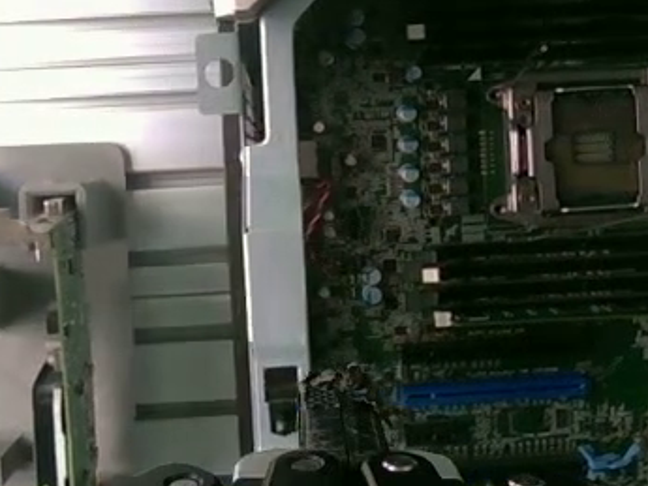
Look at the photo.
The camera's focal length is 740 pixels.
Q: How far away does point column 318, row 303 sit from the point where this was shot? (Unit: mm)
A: Roughly 363 mm
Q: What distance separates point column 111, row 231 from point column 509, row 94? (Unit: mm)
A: Roughly 207 mm
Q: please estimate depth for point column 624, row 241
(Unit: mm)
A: Roughly 366 mm
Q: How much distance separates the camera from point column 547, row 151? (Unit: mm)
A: Roughly 358 mm
